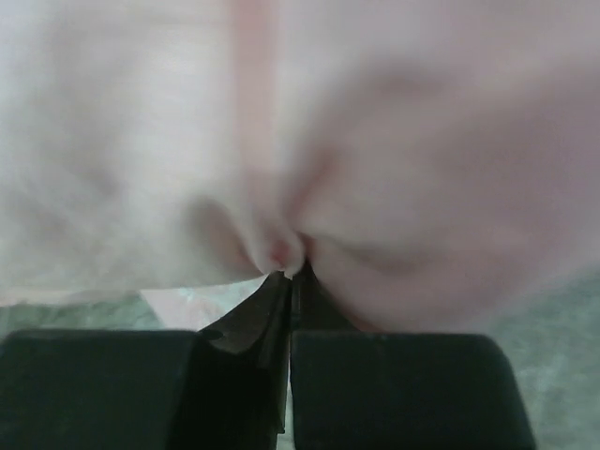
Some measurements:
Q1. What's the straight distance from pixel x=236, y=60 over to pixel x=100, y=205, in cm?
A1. 10.8 cm.

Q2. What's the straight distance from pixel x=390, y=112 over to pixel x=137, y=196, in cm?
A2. 13.9 cm.

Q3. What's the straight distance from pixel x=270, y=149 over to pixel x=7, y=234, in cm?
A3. 16.0 cm.

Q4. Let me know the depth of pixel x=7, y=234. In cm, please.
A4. 20.5 cm.

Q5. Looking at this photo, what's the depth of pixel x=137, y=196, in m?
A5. 0.195 m.

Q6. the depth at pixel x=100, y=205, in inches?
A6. 7.9 in.

